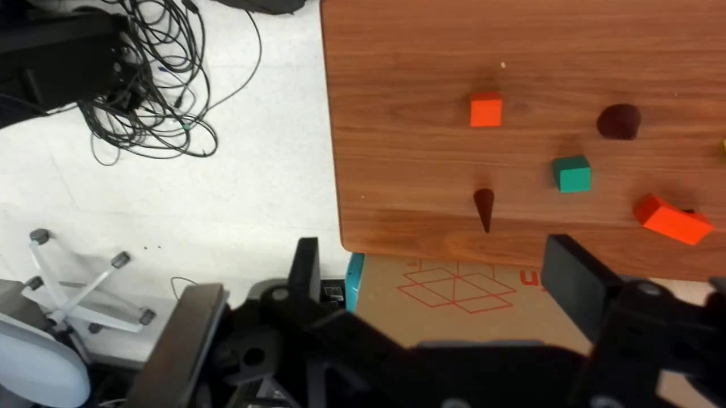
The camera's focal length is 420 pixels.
What's farther from the viewpoint: point (504, 35) or point (94, 192)? Tell me briefly. Answer: Probably point (94, 192).
How far does the camera sit from the sharp cone near (485, 205)? Tell me briefly. Answer: It's roughly 0.489 m from the lens.
Need depth of point (380, 144) from the camera. Tell me briefly. Answer: Roughly 0.506 m from the viewpoint.
Estimate the distance that separates point (155, 16) and the sharp cone near (485, 205). Tell me briefly. Answer: Approximately 1.241 m.
Where along the depth axis is point (705, 258), counting from the camera? Tell me briefly. Answer: Roughly 0.495 m from the viewpoint.
For this image, is point (49, 109) less than 2 m away from the camera? Return a boolean. Answer: true
Between point (460, 280) and point (155, 16), which is at greater depth? Tell me briefly. Answer: The more distant is point (155, 16).
